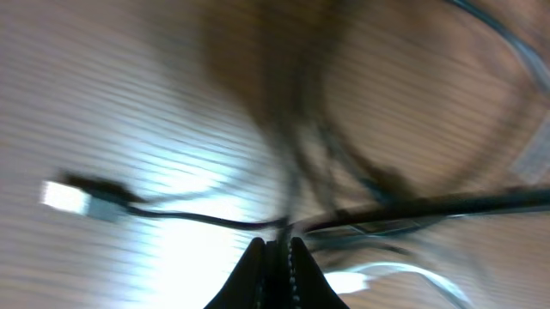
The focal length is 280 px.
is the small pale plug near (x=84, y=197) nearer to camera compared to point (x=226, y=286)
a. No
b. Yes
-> a
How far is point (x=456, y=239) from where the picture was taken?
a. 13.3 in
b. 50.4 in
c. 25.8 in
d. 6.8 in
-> d
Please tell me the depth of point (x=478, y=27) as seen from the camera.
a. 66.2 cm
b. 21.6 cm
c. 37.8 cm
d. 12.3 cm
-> d
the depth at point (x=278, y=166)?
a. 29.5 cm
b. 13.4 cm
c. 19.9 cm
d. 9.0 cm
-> b
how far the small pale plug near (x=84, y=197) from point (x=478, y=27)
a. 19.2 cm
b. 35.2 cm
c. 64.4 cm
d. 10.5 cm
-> a
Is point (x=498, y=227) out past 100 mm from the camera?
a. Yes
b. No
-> a
